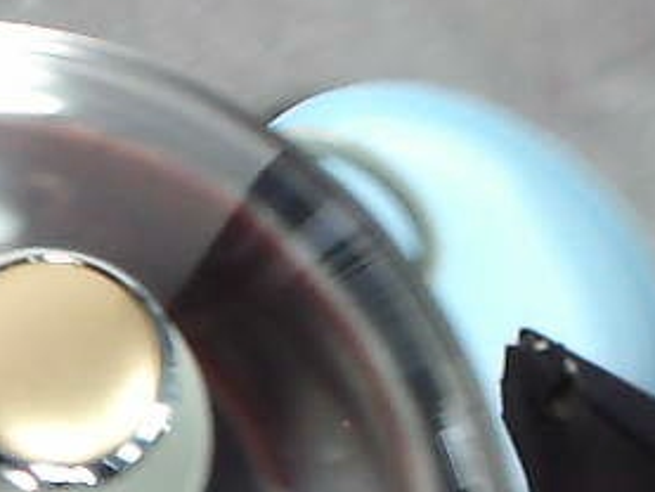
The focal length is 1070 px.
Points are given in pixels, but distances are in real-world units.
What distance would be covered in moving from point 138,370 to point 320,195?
0.396ft

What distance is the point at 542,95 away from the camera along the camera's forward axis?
1.832 feet

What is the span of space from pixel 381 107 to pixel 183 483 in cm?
31.9

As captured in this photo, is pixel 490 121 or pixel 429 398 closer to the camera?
pixel 429 398

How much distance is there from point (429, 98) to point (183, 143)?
0.811ft

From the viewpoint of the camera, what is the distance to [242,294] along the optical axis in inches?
12.02

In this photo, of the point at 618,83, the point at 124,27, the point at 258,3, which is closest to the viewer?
the point at 124,27

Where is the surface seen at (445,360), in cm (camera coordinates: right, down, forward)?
(3.0, 3.0, 28.9)

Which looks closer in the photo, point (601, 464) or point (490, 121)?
point (601, 464)

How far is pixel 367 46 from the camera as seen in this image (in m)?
0.534

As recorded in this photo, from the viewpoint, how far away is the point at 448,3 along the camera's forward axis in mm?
571

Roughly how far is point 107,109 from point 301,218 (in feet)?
0.204

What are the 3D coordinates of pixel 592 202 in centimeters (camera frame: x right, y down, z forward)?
(12.4, -2.2, 52.6)

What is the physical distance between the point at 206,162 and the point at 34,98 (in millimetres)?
51

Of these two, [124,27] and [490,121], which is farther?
[490,121]

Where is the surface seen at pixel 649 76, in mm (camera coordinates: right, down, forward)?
(171, -91, 595)

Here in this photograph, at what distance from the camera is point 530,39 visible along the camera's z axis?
57.9 cm

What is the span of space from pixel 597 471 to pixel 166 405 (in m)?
0.094

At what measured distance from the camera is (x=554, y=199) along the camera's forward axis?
521 millimetres

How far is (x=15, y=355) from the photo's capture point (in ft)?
0.605

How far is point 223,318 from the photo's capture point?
30.8 centimetres

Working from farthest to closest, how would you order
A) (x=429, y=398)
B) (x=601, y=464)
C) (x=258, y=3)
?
(x=258, y=3) > (x=429, y=398) > (x=601, y=464)

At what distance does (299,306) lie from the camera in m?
0.301
